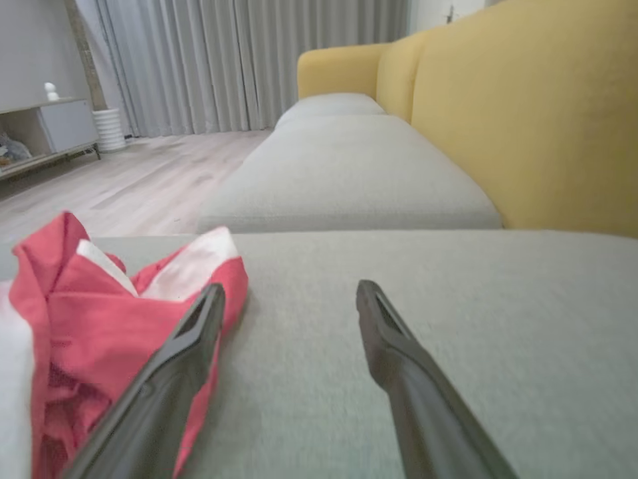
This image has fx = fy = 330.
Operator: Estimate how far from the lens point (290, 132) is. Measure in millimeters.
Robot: 1107 mm.
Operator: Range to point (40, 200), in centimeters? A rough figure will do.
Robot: 178 cm.
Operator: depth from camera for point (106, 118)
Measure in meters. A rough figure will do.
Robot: 2.77 m.
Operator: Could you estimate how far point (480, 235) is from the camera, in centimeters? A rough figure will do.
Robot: 38 cm.
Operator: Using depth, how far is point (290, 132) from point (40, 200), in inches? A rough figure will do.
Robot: 66 in.
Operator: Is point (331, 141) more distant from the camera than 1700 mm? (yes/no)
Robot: No.
